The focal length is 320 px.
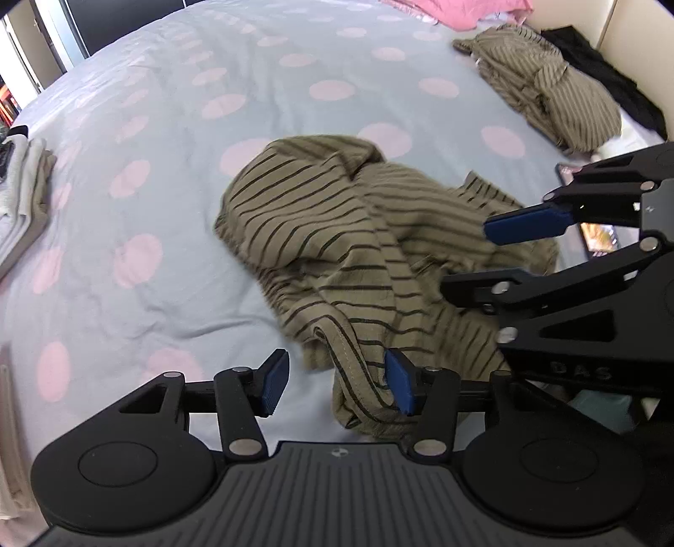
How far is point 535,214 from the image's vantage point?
5.83 inches

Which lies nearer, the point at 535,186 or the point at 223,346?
the point at 223,346

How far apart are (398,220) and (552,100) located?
0.368m

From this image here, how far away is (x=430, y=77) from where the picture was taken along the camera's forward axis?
17.01 inches

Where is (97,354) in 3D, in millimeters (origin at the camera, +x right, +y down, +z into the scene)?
(-250, 75, 241)

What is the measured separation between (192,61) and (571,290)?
2.430 ft

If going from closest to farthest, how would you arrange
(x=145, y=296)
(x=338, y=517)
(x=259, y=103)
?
(x=338, y=517) < (x=145, y=296) < (x=259, y=103)

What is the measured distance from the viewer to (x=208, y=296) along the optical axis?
0.269 m

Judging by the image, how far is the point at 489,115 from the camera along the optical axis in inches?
15.29

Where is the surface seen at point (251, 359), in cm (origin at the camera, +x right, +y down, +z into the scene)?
(-7.6, 6.4, 24.7)

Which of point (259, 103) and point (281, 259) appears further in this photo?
point (259, 103)

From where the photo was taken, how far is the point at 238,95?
0.409 meters

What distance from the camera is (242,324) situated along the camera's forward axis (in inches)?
10.18

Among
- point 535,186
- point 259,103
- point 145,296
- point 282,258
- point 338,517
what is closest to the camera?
point 338,517

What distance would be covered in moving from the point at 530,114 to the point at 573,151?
8.9 cm

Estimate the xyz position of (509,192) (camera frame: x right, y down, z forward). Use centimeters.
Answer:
(19.5, -10.5, 32.4)

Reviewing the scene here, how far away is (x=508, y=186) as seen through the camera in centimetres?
32.7

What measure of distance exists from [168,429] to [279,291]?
182 millimetres

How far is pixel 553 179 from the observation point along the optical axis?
33.7cm

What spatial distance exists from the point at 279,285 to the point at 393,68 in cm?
43.8

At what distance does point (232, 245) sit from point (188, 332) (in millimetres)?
90

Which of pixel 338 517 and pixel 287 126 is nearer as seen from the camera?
pixel 338 517

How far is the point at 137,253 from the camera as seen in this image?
0.942 feet
